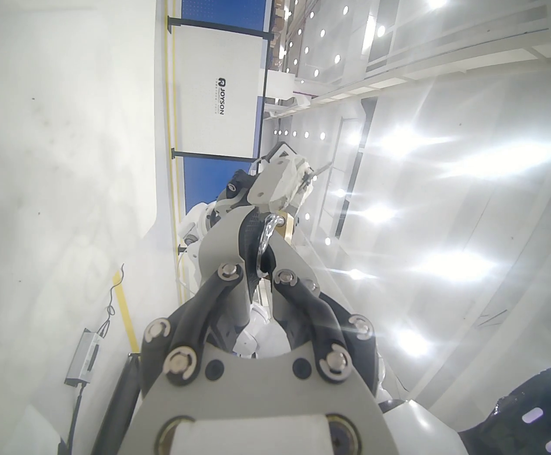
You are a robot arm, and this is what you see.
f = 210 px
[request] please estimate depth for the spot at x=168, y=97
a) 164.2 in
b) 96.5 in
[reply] b
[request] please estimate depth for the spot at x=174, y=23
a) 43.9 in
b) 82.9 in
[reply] b
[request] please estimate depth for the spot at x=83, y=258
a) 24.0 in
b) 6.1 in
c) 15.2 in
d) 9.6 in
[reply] d
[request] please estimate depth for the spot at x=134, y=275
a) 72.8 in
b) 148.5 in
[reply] a
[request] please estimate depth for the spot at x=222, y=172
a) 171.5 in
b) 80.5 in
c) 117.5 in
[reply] c
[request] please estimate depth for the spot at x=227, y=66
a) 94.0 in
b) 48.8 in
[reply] a
